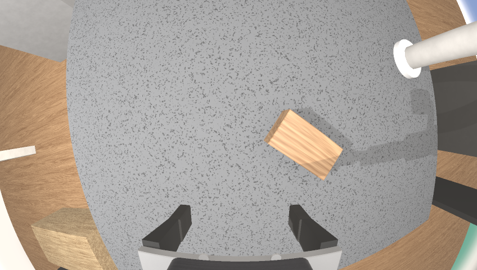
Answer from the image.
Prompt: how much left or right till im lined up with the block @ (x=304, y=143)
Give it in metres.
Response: 0.090 to the right

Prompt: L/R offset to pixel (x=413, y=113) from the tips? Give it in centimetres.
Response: 39.4 to the right

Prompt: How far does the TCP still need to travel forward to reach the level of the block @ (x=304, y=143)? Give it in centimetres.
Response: 11.0

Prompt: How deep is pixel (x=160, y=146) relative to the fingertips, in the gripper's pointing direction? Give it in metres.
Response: 0.151

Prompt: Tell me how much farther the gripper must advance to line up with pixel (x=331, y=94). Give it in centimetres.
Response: 15.0

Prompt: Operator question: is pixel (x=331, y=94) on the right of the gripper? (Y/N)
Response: Y

